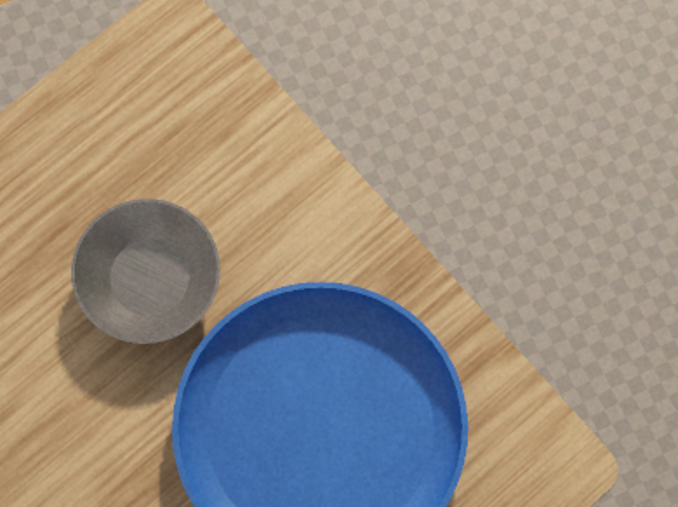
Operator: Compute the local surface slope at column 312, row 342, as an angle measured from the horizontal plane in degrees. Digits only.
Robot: 0
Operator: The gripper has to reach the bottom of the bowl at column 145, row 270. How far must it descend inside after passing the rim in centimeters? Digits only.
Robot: 2
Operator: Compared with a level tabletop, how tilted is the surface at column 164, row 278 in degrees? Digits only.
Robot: 0
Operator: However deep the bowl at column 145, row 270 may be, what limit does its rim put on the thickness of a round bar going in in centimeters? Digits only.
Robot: 8
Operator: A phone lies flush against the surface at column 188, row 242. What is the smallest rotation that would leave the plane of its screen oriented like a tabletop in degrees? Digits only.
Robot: 44
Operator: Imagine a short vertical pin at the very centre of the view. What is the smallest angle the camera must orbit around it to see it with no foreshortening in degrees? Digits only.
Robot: 76
